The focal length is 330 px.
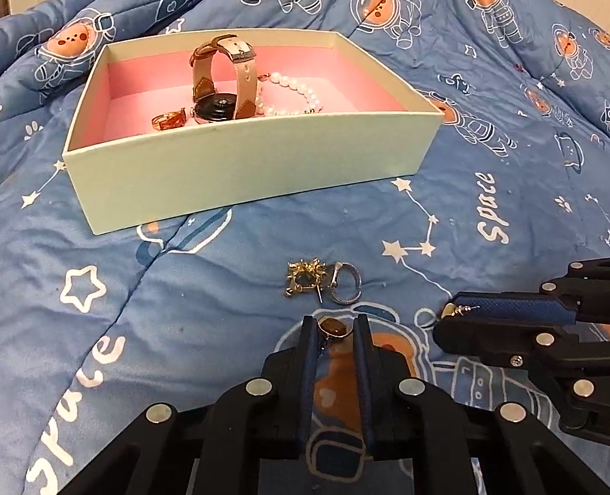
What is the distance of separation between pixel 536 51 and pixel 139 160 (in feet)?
1.882

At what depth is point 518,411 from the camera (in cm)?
6.1

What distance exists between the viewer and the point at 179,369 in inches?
4.30

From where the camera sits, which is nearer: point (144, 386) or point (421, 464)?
point (421, 464)

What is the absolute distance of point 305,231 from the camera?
162 mm

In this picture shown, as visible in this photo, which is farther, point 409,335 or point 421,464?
point 409,335

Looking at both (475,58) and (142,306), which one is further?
(475,58)

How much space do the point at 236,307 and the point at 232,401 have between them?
0.190ft

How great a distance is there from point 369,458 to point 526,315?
0.290 ft

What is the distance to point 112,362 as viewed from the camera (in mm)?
104

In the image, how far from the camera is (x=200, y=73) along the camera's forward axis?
8.04 inches

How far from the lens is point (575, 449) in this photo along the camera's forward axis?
0.311 ft

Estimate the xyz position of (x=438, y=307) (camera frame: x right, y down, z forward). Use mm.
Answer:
(63, 29, 145)

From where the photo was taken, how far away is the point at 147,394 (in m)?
0.100

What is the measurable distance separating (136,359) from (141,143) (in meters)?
0.083

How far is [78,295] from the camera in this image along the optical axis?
11.7cm

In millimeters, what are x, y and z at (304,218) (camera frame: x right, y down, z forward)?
(0, -15, 167)

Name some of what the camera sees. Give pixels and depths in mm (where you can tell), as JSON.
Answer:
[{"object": "silver ring", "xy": [345, 289]}, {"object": "tan-strapped watch", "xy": [226, 81], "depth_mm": 250}, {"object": "pearl bracelet", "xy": [295, 86]}, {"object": "duvet", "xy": [71, 308], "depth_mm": 112}, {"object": "gold ornament", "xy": [304, 278], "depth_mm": 143}, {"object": "pale green box", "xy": [251, 171], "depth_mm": 153}]
